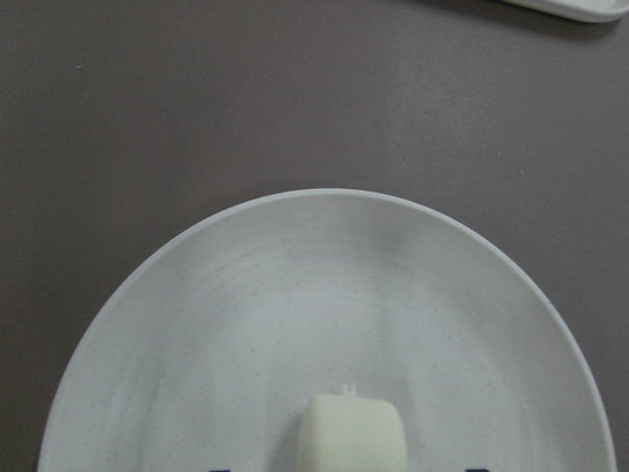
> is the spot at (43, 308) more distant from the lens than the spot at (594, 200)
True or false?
false
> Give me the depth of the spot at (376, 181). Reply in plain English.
The spot at (376, 181) sits 8.6 inches from the camera.
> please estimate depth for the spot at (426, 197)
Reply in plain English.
The scene depth at the spot at (426, 197) is 8.6 inches.
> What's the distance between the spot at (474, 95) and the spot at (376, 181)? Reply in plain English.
Measured in 3D, the distance from the spot at (474, 95) to the spot at (376, 181) is 3.0 inches.
